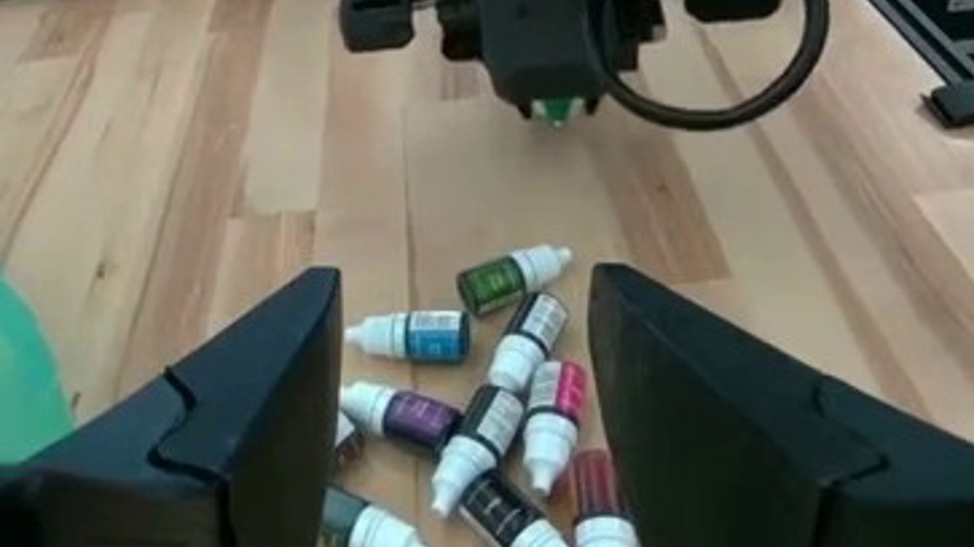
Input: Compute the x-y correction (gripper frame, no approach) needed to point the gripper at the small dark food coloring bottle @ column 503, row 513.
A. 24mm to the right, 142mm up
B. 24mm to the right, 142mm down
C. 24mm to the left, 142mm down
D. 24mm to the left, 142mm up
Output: B. 24mm to the right, 142mm down
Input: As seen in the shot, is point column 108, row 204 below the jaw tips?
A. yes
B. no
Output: B. no
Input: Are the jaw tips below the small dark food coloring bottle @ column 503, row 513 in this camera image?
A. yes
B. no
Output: B. no
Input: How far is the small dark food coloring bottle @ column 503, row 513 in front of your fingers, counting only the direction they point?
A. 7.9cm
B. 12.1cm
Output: B. 12.1cm
